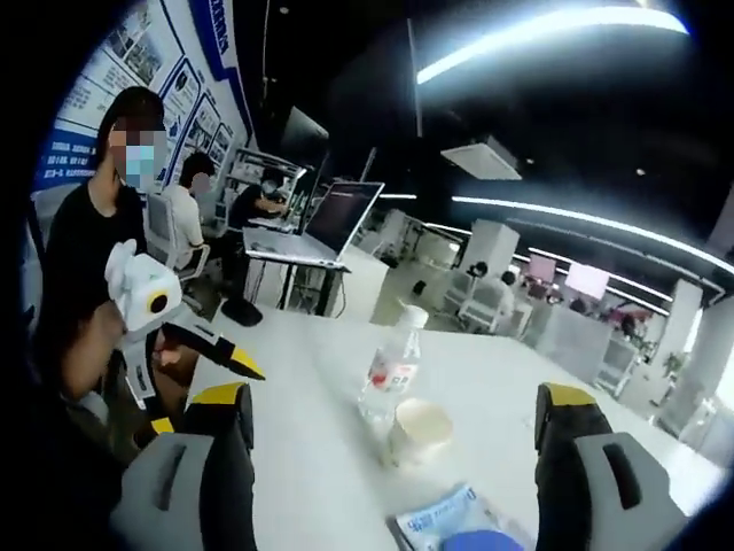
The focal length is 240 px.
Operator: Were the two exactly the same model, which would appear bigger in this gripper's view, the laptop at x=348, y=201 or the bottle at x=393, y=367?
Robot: The bottle
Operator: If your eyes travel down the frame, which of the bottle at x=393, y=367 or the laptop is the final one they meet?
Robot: The bottle
